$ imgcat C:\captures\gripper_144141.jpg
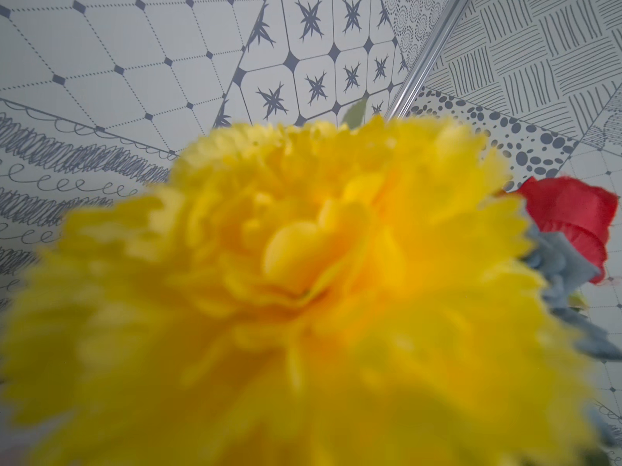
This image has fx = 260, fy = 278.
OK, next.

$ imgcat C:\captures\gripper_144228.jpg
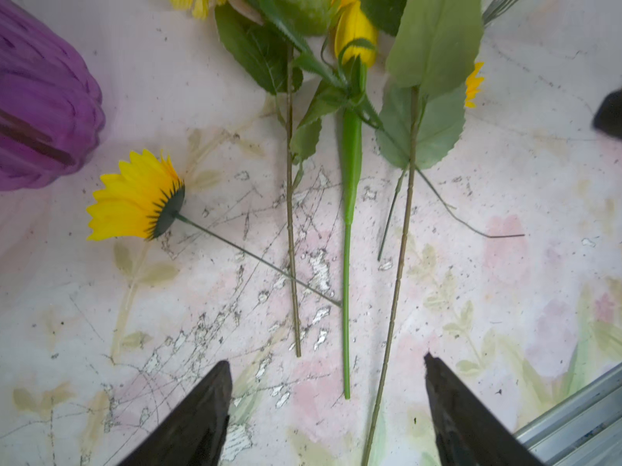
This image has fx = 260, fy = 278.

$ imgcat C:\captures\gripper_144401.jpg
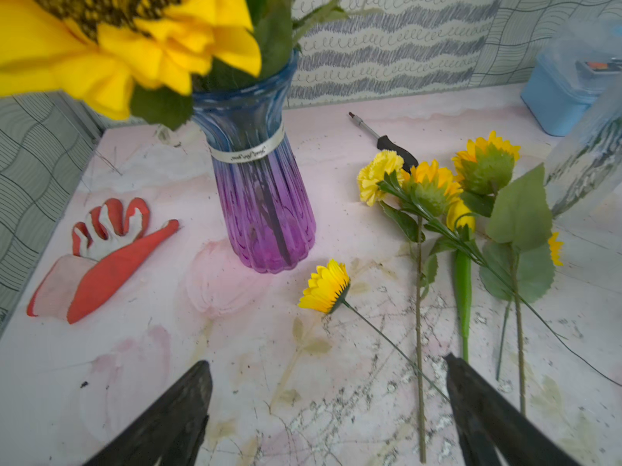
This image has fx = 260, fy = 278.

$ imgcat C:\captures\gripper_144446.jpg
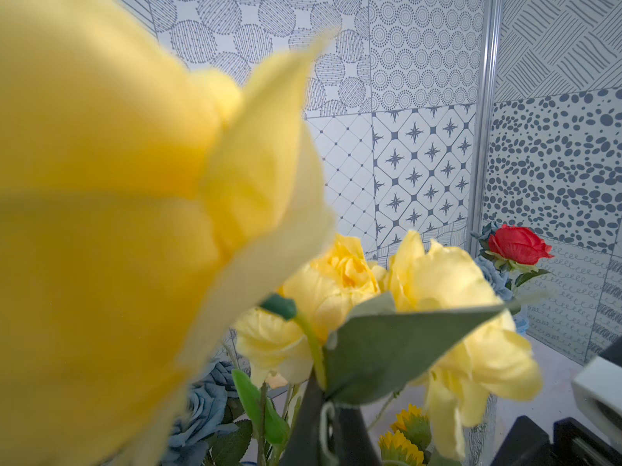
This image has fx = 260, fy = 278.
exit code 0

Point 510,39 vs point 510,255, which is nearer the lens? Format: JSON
{"value": "point 510,255"}
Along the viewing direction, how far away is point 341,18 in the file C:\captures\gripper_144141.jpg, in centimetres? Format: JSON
{"value_cm": 38.2}
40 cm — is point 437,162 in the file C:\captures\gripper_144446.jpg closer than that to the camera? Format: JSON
{"value": false}
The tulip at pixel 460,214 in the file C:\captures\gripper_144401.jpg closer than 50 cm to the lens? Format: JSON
{"value": true}
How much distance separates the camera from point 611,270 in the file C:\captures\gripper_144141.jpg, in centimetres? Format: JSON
{"value_cm": 39.7}
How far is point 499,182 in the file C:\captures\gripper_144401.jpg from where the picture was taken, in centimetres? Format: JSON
{"value_cm": 33.4}
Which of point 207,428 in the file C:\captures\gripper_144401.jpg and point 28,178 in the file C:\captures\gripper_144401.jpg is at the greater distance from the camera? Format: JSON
{"value": "point 28,178 in the file C:\\captures\\gripper_144401.jpg"}
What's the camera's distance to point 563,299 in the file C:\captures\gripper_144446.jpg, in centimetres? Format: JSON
{"value_cm": 66.9}
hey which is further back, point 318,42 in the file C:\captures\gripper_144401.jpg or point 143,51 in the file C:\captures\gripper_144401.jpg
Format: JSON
{"value": "point 318,42 in the file C:\\captures\\gripper_144401.jpg"}
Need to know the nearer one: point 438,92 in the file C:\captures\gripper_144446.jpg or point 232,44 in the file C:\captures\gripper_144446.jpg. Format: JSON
{"value": "point 232,44 in the file C:\\captures\\gripper_144446.jpg"}
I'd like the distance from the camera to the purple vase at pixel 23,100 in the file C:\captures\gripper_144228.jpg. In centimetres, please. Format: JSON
{"value_cm": 14.9}
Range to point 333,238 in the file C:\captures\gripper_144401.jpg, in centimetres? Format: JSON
{"value_cm": 35.3}
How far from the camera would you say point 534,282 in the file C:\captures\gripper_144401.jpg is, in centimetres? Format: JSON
{"value_cm": 27.0}
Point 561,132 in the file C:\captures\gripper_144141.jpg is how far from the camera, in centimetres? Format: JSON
{"value_cm": 43.6}
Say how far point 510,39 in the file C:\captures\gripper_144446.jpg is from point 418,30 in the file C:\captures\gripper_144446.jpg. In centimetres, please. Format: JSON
{"value_cm": 26.8}
